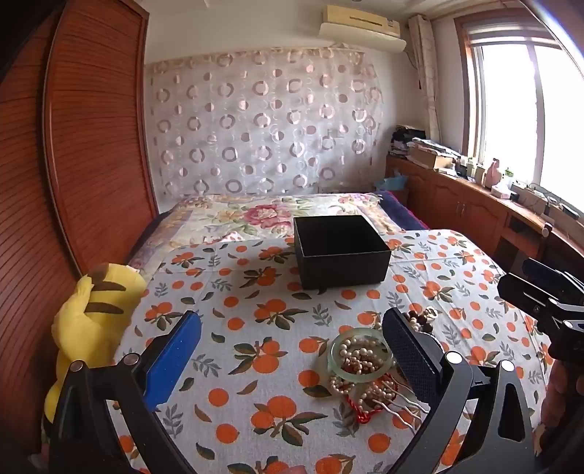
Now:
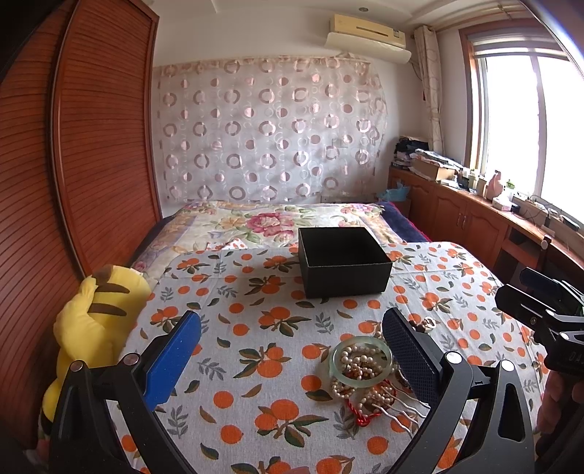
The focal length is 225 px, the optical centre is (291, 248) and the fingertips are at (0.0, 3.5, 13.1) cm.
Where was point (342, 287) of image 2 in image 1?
[340, 277]
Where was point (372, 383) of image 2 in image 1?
[372, 377]
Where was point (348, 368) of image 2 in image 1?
[347, 361]
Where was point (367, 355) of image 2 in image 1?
[367, 348]
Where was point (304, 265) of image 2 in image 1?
[300, 255]
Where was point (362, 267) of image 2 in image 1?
[359, 256]
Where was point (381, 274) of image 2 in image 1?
[380, 263]
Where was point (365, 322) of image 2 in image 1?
[364, 313]
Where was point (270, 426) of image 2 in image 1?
[267, 424]
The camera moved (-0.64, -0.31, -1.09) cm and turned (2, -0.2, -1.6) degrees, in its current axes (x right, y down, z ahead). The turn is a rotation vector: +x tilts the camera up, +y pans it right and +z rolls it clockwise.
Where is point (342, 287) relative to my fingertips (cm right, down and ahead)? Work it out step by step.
Match in image 1: (340, 277)
Lens distortion: small
Without the rotation = (340, 277) rotated by (-2, 0.2, 1.6) degrees = (340, 286)
Disparity in x = 340 - 342 = -2 px, too small to triangulate
Depth by eye ≈ 31.5 cm
Right of the camera ≈ 7.3 cm
Down from the camera ≈ 5.7 cm
Offset = (right, down, depth) - fingertips = (7.3, 5.7, 31.5) - (0.0, 3.5, 13.1) = (7.3, 2.2, 18.4) cm
Between the fingers? no
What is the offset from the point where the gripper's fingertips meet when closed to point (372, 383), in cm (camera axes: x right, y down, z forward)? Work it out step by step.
Match in image 1: (372, 377)
Lens distortion: too large to triangulate
Depth by eye ≈ 19.0 cm
Right of the camera ≈ 8.3 cm
Down from the camera ≈ 13.9 cm
Offset = (right, down, depth) - fingertips = (8.3, 13.9, 19.0) - (0.0, 3.5, 13.1) = (8.3, 10.4, 5.9) cm
Between the fingers? no
